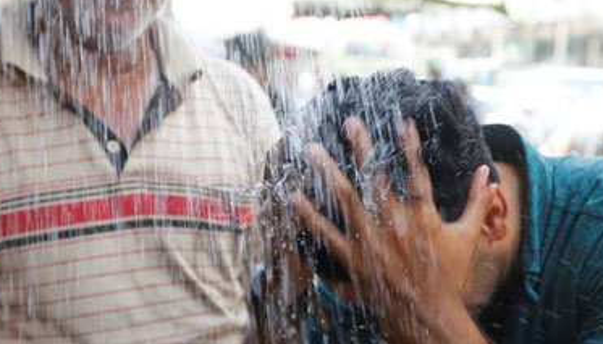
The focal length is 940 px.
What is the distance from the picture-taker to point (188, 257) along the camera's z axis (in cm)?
187

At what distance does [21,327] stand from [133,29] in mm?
612

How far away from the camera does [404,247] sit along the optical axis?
3.83ft

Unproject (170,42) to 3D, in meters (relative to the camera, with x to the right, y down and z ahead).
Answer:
(-0.27, -0.27, 2.02)

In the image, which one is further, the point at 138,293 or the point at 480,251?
the point at 138,293

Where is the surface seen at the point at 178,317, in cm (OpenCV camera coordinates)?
(-24, 28, 185)

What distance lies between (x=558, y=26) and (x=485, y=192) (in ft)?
158

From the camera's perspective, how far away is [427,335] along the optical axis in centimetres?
117

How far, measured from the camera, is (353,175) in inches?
47.8

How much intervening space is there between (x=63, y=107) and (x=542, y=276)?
38.7 inches

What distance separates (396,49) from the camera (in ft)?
39.1

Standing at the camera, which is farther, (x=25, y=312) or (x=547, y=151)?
(x=547, y=151)

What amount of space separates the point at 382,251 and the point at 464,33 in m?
48.5

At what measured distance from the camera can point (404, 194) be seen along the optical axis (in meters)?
1.18

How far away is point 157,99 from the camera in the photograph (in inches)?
75.9

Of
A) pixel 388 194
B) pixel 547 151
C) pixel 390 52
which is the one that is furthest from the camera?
pixel 390 52

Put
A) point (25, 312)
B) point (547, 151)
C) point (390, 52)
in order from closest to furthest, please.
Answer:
point (25, 312), point (547, 151), point (390, 52)

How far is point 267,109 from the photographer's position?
2.14 meters

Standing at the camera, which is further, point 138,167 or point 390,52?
point 390,52

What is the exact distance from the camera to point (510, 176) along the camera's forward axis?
1.45 metres

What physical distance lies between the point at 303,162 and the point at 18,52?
0.81 metres

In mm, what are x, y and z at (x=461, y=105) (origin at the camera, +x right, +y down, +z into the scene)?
(236, -98, 1384)

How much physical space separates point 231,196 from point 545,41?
1934 inches
